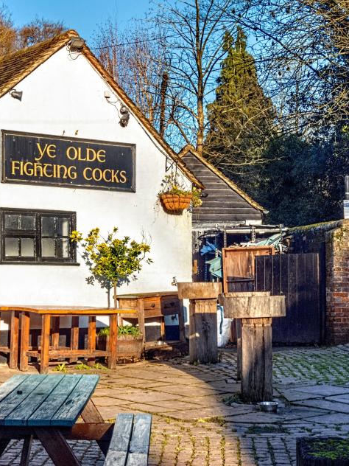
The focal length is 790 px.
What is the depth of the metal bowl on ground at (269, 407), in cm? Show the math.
Edge pixels: (258, 405), (278, 406)
Actual size ≈ 20.9 cm
Size in pixels = √((278 - 258)² + (406 - 405)²) = 20 px
Depth = focal length · actual size / size in pixels = 790 · 20.9 / 20 = 825.5 cm
